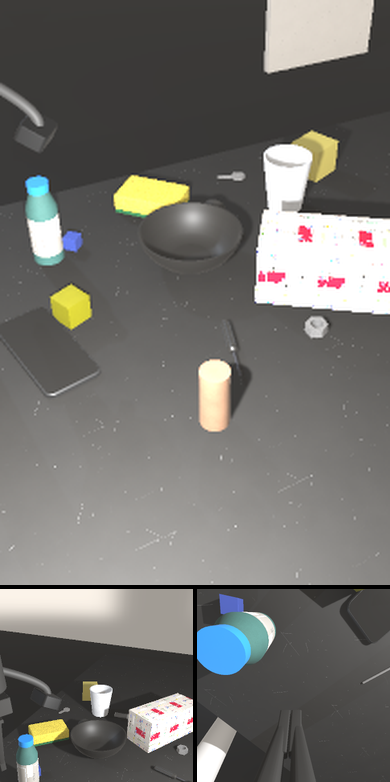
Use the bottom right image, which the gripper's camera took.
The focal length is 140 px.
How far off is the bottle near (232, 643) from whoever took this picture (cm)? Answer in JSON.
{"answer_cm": 8.6}
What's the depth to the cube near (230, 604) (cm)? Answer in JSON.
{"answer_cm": 16.9}
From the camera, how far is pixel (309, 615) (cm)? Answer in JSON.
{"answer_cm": 19.3}
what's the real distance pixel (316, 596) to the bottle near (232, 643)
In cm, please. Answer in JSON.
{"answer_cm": 15.1}
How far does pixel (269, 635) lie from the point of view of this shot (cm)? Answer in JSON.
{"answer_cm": 14.0}
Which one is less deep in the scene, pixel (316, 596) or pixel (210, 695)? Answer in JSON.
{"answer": "pixel (316, 596)"}
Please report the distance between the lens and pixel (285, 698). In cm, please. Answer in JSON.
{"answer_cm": 25.6}
